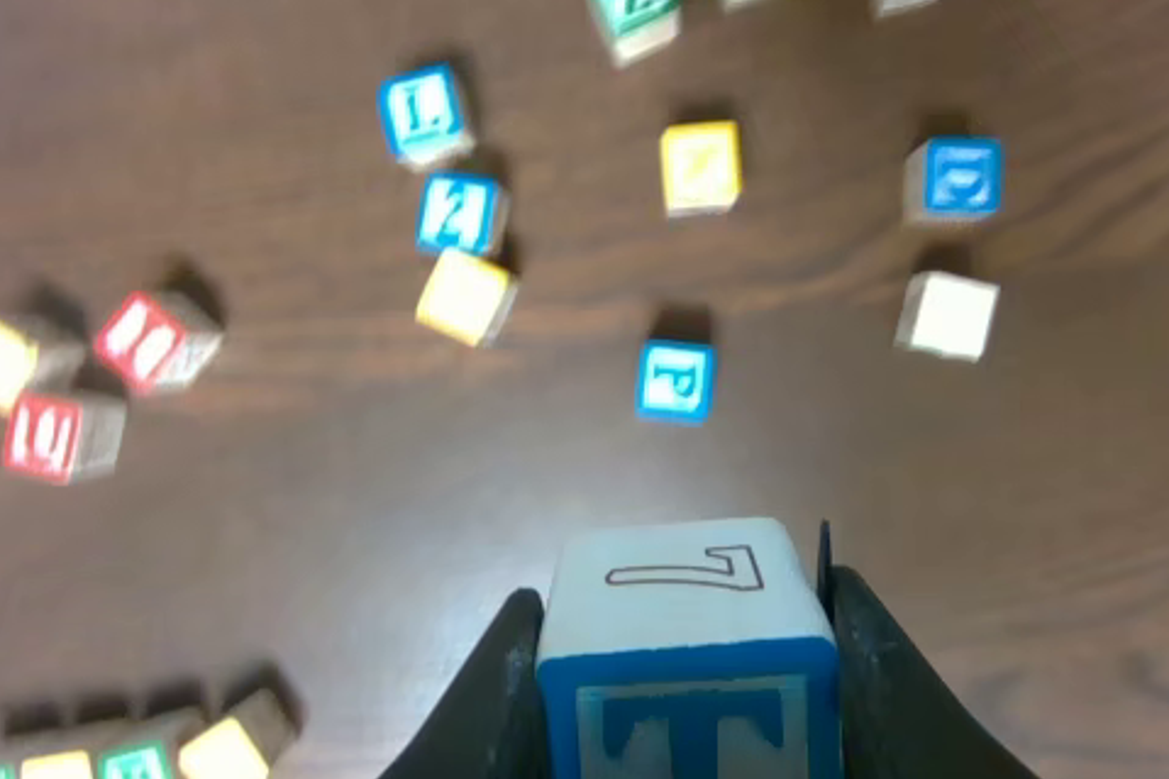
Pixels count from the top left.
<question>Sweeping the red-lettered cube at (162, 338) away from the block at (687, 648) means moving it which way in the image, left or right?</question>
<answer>left</answer>
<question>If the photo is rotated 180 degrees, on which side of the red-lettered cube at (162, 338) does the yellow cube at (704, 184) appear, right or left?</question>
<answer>left</answer>
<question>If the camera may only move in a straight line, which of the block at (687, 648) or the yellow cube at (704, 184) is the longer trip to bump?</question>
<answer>the yellow cube</answer>
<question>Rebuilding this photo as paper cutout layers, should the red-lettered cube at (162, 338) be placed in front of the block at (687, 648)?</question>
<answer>no</answer>
